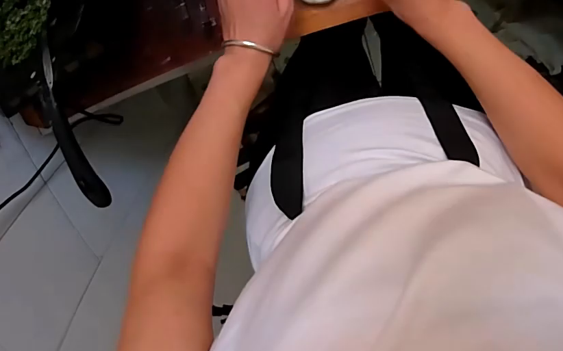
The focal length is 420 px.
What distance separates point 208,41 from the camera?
21.48 inches

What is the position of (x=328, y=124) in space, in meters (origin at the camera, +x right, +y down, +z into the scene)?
(0.045, -0.050, 0.405)

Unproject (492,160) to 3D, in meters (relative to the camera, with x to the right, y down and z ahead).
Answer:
(0.184, -0.013, 0.336)

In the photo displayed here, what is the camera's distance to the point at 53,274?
0.78 meters

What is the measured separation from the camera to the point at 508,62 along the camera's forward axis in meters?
0.33

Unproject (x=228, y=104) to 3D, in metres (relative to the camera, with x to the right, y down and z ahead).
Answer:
(-0.051, -0.068, 0.399)

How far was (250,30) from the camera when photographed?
0.41 m

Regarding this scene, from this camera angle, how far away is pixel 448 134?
1.137ft

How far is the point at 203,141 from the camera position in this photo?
379mm

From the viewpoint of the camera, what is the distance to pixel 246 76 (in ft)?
1.35

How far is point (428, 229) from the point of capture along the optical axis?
22.6cm

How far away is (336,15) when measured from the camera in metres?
0.47
